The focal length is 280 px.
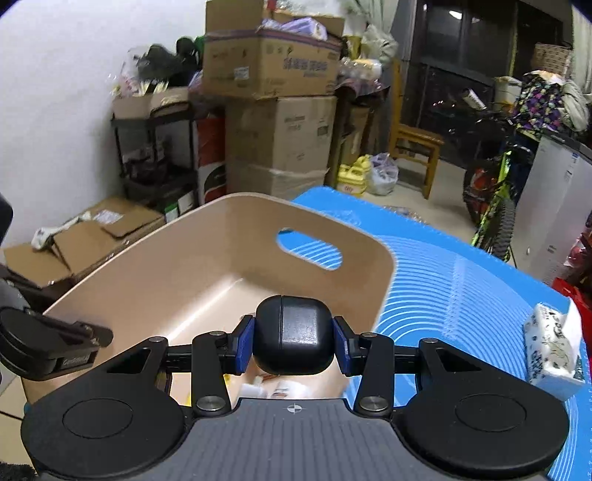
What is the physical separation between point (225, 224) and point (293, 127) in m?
0.72

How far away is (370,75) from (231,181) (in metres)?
0.92

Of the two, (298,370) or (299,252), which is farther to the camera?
(299,252)

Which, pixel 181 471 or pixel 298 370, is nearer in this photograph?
pixel 181 471

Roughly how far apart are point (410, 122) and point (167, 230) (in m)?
2.98

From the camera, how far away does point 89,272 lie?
0.67 meters

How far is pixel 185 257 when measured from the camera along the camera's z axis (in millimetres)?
279

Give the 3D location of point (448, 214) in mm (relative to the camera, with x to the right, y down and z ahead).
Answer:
(1042, -314, 1638)

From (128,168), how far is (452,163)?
3053mm

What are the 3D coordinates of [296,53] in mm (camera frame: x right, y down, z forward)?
(7, -673, 712)

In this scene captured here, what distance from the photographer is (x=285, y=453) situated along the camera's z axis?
0.04m

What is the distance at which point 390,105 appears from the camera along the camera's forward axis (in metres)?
1.70

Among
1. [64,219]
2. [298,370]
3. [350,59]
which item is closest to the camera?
[298,370]

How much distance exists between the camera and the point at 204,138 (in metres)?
0.94

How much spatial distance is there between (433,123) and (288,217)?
3.01 metres

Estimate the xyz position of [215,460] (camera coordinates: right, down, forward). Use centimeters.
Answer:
(-1.5, 3.7, 4.0)

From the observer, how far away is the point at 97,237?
2.460ft

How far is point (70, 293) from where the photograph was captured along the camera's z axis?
165 millimetres

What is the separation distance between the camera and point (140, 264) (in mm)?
228

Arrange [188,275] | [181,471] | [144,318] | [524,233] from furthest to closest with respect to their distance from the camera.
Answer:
[524,233] > [188,275] > [144,318] > [181,471]

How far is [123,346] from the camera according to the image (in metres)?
0.23

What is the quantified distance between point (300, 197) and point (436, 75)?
2812 millimetres

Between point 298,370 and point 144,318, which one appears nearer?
point 298,370
